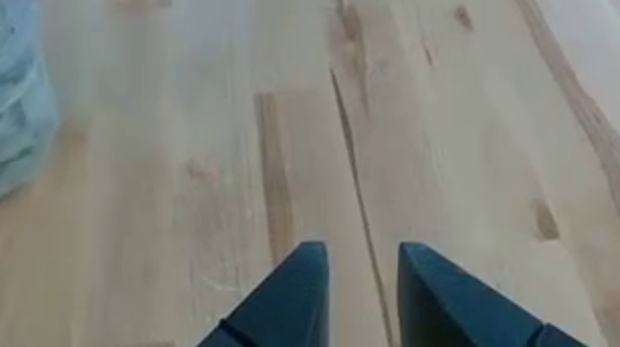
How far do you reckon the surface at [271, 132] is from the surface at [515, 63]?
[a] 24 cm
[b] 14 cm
[b] 14 cm

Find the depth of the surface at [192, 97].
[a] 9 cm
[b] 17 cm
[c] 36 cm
[c] 36 cm

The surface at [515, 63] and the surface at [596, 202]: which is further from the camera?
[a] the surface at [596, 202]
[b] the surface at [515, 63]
[b] the surface at [515, 63]

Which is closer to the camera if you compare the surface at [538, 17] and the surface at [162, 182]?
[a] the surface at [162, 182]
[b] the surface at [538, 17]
[a] the surface at [162, 182]

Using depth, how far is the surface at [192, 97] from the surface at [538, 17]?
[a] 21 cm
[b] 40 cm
[a] 21 cm

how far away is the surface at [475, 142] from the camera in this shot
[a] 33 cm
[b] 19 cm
[a] 33 cm

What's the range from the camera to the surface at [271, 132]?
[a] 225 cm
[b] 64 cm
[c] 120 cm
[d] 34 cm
[d] 34 cm

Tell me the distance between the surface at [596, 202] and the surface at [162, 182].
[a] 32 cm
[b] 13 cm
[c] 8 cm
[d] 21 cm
[d] 21 cm

